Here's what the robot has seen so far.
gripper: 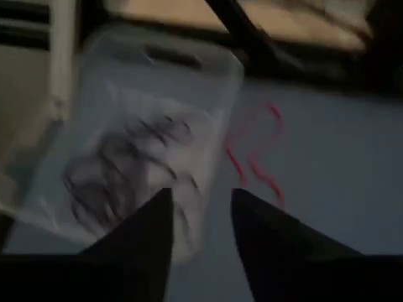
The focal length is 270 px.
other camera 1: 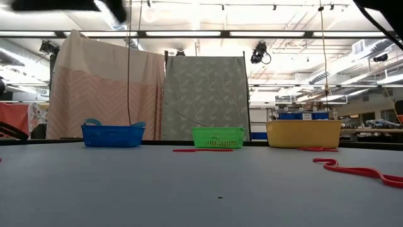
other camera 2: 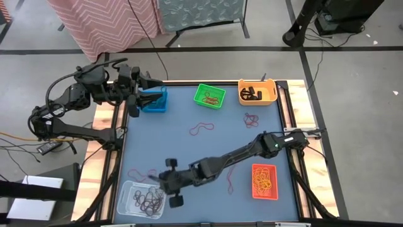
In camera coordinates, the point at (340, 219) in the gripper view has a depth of 26.3 cm.
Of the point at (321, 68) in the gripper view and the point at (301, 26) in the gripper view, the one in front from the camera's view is the point at (321, 68) in the gripper view.
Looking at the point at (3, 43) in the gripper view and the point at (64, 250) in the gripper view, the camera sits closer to the point at (64, 250) in the gripper view.
